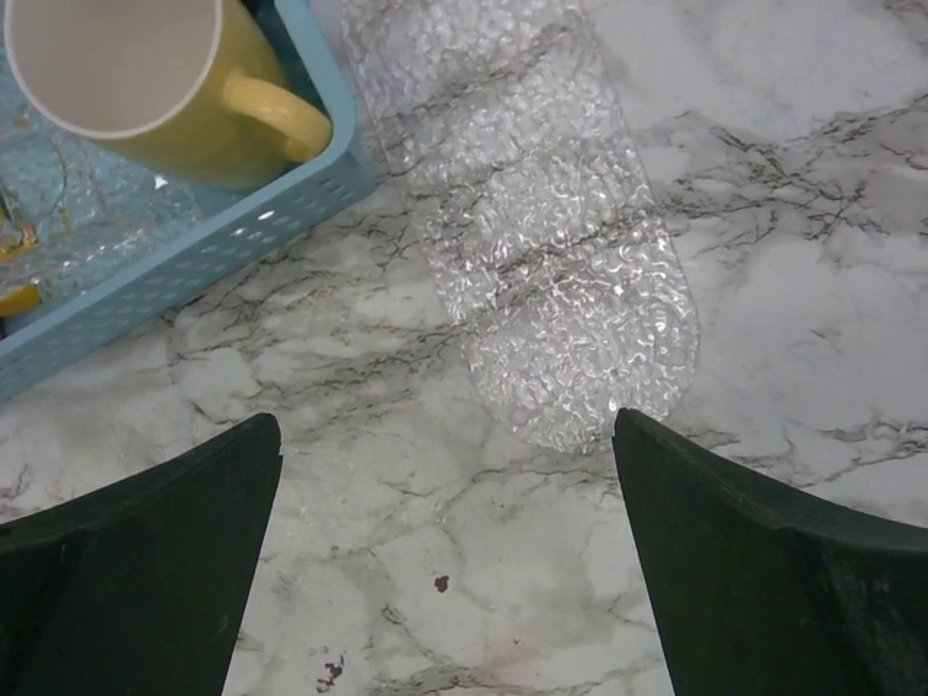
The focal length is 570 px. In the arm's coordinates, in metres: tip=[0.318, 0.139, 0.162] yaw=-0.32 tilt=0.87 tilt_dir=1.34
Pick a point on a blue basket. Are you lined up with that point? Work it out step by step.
Blue basket: at (44, 344)
Spot straight below the gripper: (488, 389)
Gap right in the picture ≈ -0.190 m
Gap up in the picture ≈ 0.026 m
Picture right, in the arm's axes = (cos(yaw), sin(yaw)) = (cos(-0.32), sin(-0.32)) = (0.949, -0.315)
Picture up, in the arm's axes = (-sin(yaw), cos(yaw)) = (0.315, 0.949)
Move = gap right × picture right + gap up × picture up = -0.190 × (0.949, -0.315) + 0.026 × (0.315, 0.949) = (-0.172, 0.085) m
Goal = tip + move = (0.318, 0.139) + (-0.172, 0.085) = (0.146, 0.224) m
Length of the move = √((-0.172)² + 0.085²) = 0.192 m
Lined up (within 0.02 m)? 0.192 ≥ 0.02, so no
